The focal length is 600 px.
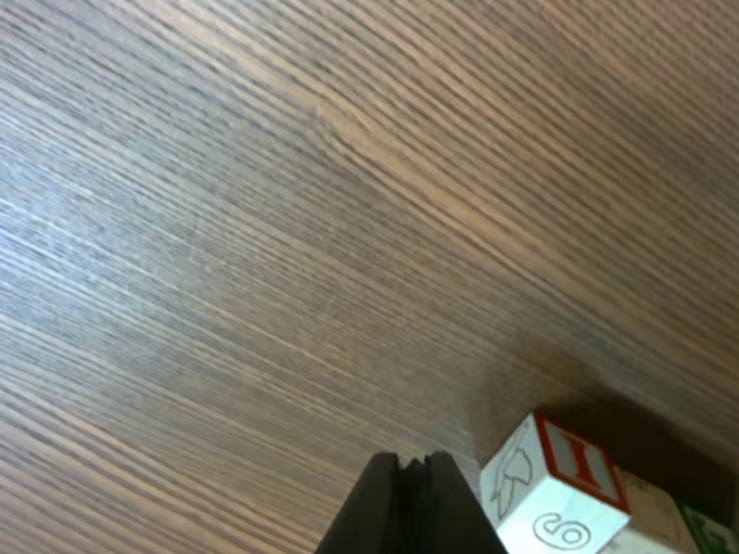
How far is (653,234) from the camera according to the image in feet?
0.523

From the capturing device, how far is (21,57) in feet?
0.520

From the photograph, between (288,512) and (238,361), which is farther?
(288,512)

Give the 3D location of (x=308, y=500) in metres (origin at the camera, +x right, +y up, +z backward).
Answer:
(-0.021, -0.077, -0.208)

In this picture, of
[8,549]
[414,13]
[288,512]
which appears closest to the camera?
[414,13]

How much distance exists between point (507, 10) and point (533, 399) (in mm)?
113

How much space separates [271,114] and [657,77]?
9.9 cm

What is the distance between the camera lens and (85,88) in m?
0.160

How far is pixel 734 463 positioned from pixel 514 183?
4.83 inches

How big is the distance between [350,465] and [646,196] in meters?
0.126

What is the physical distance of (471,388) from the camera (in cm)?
18.4

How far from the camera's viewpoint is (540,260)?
0.166m

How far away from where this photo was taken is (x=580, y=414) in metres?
0.184

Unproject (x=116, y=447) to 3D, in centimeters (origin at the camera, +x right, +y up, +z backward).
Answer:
(-8.5, -5.7, -20.7)

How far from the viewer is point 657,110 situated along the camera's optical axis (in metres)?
0.147

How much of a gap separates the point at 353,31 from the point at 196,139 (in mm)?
51

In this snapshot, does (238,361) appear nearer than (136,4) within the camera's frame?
No

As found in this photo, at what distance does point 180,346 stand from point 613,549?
14.3 cm

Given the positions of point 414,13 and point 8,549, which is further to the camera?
point 8,549

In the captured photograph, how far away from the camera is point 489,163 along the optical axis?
0.514 feet

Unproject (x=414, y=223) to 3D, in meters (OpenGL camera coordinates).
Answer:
(0.013, 0.015, -0.165)

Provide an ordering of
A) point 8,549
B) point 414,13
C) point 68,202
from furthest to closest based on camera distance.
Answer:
1. point 8,549
2. point 68,202
3. point 414,13

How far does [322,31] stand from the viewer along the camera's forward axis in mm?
148
